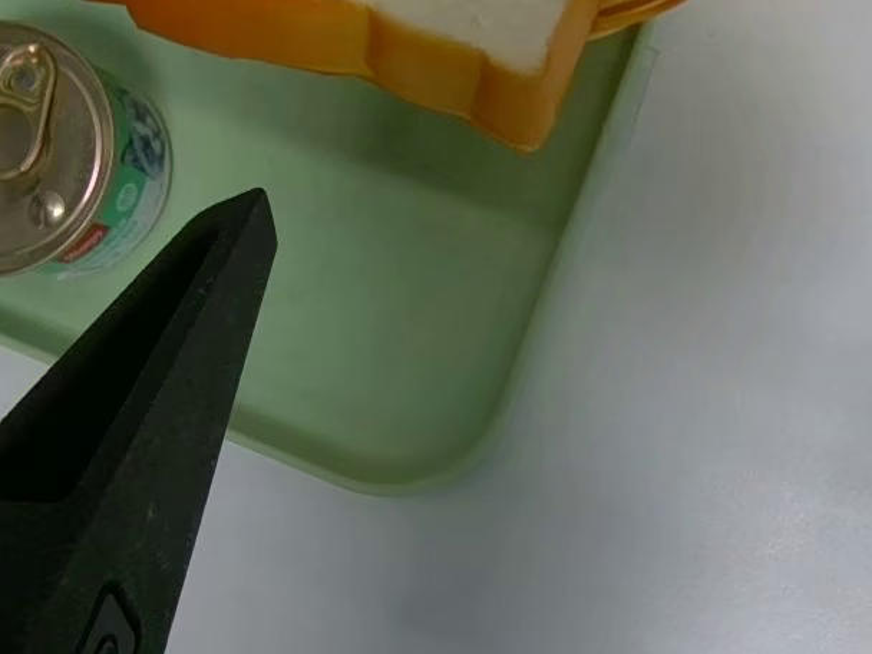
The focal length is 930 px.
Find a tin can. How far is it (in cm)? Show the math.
Pixel: (19, 149)
Edge pixels: (17, 272), (21, 24)
Apparent span = √((21 - 17)² + (272 - 24)²) = 248 px
Real span ≈ 6.4 cm
Distance from the camera = focal length × real span / apparent span = 930 × 6.4 / 248 = 24.0 cm
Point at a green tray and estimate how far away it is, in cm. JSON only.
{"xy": [420, 214], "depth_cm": 26.0}
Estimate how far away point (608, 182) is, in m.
0.257
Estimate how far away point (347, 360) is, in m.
0.259
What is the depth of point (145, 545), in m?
0.081
